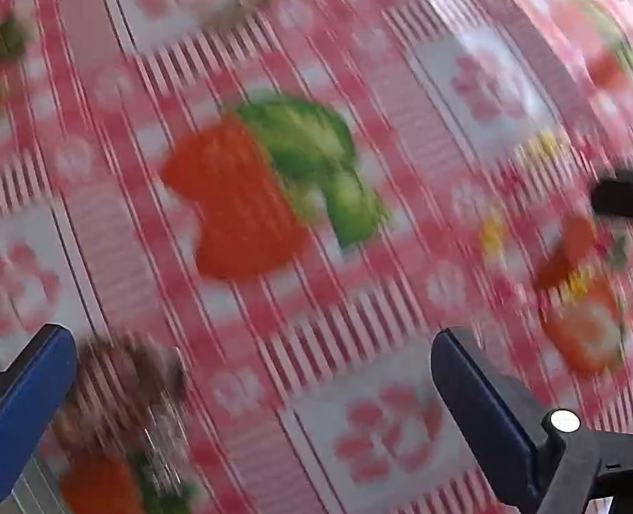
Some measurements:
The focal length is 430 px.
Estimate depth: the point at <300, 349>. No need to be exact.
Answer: The distance from the camera to the point at <300, 349> is 7 in.
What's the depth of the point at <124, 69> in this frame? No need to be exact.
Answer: The distance from the camera to the point at <124, 69> is 7 in.
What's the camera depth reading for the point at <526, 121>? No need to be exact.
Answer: The camera is separated from the point at <526, 121> by 8 in.
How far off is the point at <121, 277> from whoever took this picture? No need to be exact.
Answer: Looking through the camera, the point at <121, 277> is about 7 in away.
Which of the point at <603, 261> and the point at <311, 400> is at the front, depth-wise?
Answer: Looking at the point at <603, 261> and the point at <311, 400>, what sits nearer the lens is the point at <311, 400>.
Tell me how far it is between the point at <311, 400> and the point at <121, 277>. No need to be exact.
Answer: A straight line from the point at <311, 400> to the point at <121, 277> would be 4 in long.
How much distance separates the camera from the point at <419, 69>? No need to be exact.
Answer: The point at <419, 69> sits 8 in from the camera.
